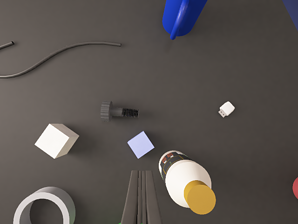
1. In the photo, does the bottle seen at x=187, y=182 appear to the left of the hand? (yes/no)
No
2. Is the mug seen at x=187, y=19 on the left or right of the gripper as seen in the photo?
Right
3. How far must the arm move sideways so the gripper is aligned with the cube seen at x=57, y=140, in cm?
Left: 14.1 centimetres
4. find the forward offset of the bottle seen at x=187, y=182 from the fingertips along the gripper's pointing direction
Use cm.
5.1 centimetres
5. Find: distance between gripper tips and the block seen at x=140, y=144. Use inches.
6.6 inches
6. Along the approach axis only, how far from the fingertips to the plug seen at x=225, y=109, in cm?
19.1 centimetres
